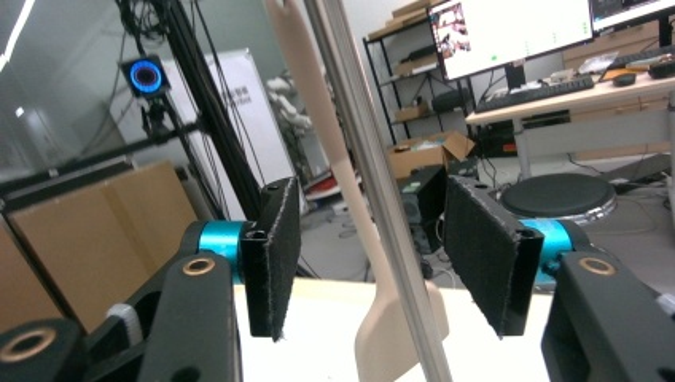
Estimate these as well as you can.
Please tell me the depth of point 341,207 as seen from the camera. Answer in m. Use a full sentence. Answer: The depth of point 341,207 is 2.78 meters.
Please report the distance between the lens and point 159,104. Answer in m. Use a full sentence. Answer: In camera coordinates, point 159,104 has a depth of 1.26 meters.
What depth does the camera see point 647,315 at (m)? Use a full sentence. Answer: In camera coordinates, point 647,315 has a depth of 0.05 meters.
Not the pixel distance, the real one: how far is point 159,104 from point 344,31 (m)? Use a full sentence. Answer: Going straight from point 159,104 to point 344,31 covers 1.29 meters.
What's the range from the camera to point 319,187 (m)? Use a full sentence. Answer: From where the picture was taken, point 319,187 is about 2.96 meters away.
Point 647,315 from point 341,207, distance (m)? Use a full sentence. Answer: Between point 647,315 and point 341,207, the distance is 2.73 meters.
